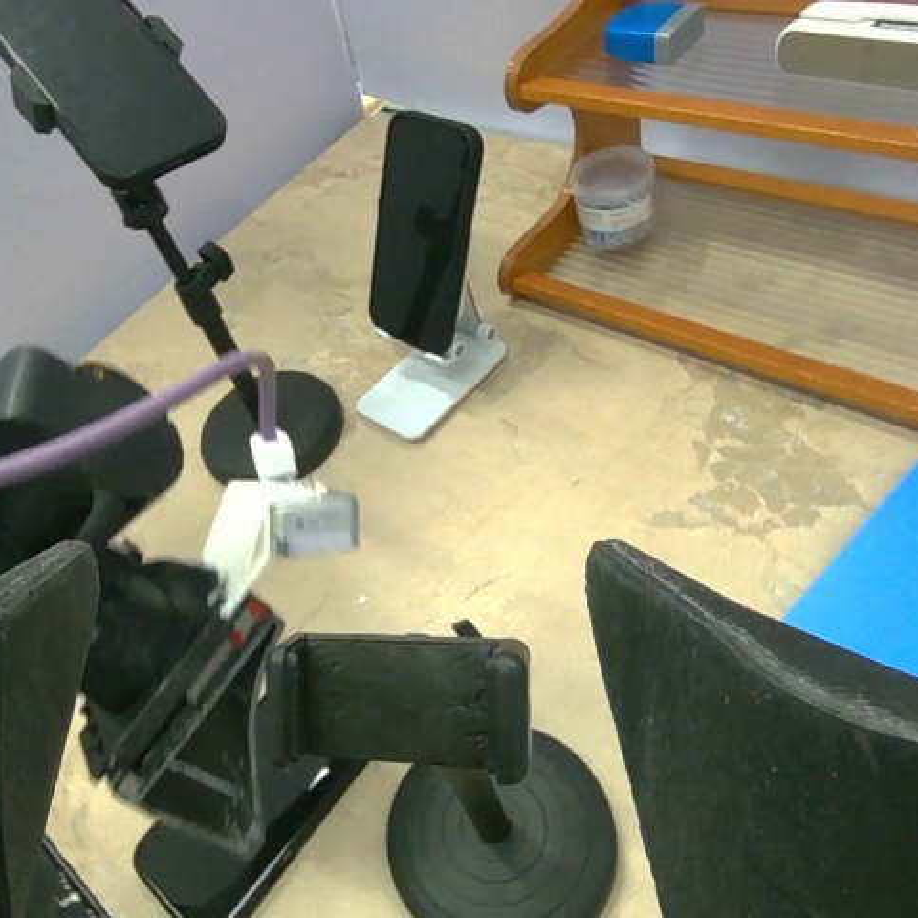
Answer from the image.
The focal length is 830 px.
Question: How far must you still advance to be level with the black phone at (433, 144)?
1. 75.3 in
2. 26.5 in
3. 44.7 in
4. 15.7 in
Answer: 4

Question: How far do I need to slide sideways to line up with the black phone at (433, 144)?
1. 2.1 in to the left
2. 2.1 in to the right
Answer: 2

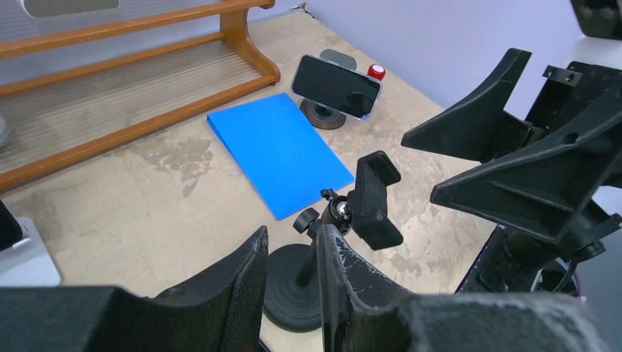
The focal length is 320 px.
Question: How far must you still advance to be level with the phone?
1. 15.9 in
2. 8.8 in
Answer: 1

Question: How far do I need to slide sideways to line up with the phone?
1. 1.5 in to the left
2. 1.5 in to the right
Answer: 2

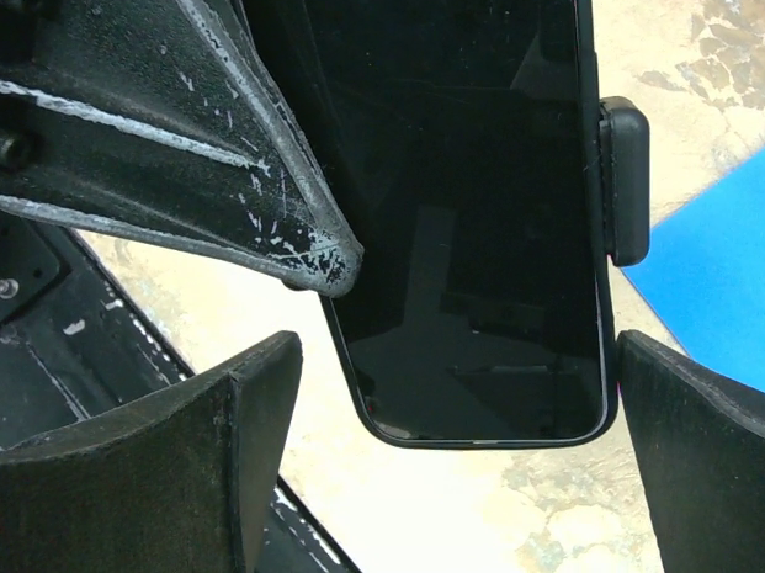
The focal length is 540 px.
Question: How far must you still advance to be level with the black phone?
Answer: 1.0 in

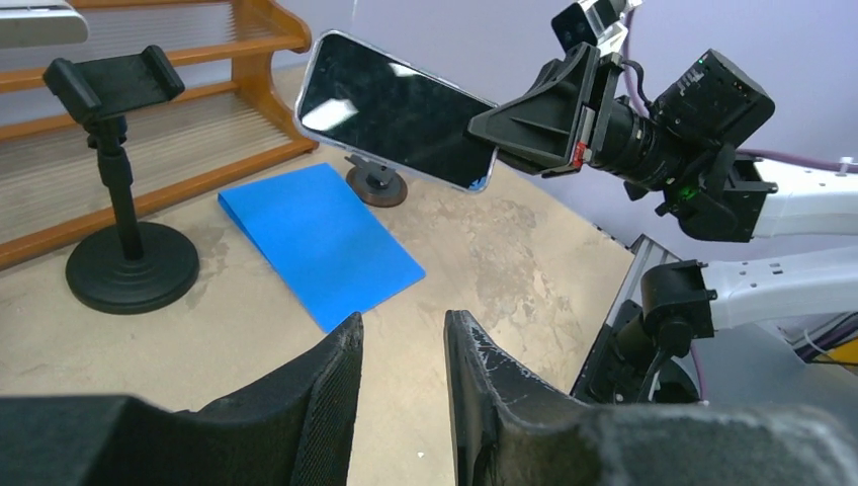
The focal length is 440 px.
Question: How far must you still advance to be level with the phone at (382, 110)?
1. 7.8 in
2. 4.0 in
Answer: 1

